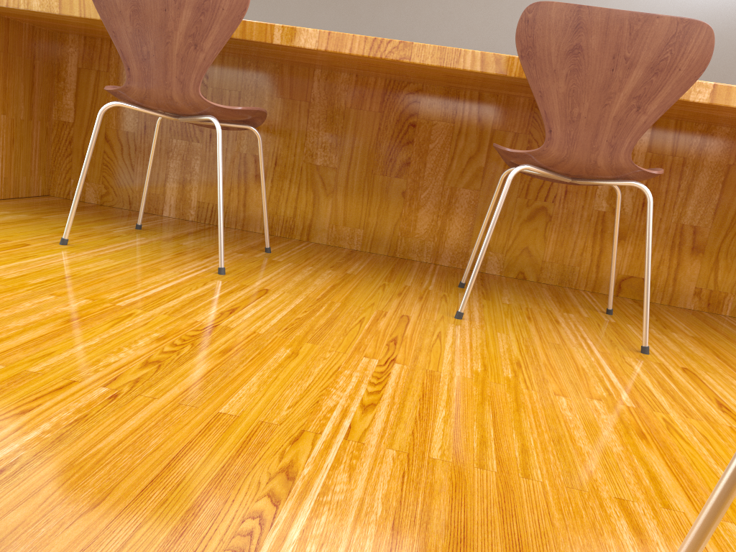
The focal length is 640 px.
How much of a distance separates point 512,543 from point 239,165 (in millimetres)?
1747

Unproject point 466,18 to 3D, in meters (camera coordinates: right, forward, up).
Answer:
(0.31, 1.99, 0.80)

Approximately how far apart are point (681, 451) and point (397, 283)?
0.92 metres

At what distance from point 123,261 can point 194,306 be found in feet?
1.19

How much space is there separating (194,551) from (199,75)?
118 cm

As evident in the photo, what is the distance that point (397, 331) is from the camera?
1259 millimetres

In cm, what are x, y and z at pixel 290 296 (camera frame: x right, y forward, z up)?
(-17, 140, -4)

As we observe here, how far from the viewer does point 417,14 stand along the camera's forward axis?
6.59ft

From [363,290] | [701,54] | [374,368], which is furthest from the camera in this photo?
[363,290]

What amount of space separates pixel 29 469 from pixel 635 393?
0.93 meters

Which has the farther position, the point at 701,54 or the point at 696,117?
the point at 696,117

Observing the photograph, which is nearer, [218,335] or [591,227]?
[218,335]

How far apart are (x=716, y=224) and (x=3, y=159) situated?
2.22 metres

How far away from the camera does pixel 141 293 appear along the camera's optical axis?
49.1 inches

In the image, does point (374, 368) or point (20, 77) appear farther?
point (20, 77)

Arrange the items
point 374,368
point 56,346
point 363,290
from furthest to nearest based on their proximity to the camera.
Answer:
point 363,290 → point 374,368 → point 56,346

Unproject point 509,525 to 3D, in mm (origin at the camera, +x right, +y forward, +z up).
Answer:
(142, 642, -251)

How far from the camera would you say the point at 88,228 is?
1793mm

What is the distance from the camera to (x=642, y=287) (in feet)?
6.58

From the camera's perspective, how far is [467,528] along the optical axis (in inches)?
24.6

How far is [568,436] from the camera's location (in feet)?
2.89

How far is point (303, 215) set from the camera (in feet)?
7.00

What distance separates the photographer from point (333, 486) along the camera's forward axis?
66cm
